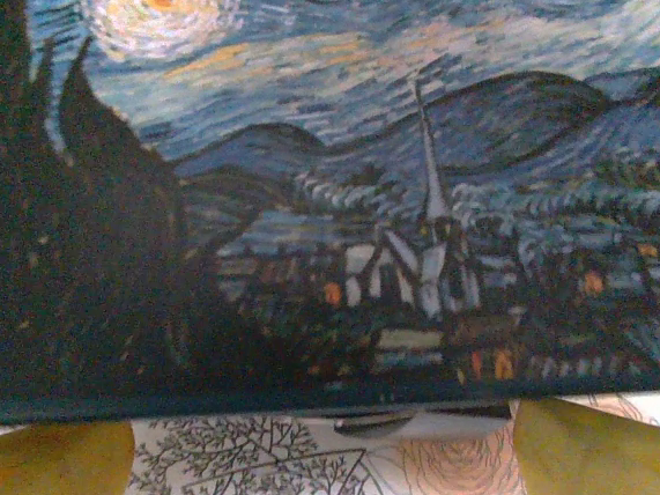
What does the arm have to do, in the gripper's frame, to bring its fingertips to the box located at 321,190 (mm)?
left: 1 millimeter / up: 53 millimeters / back: 10 millimeters
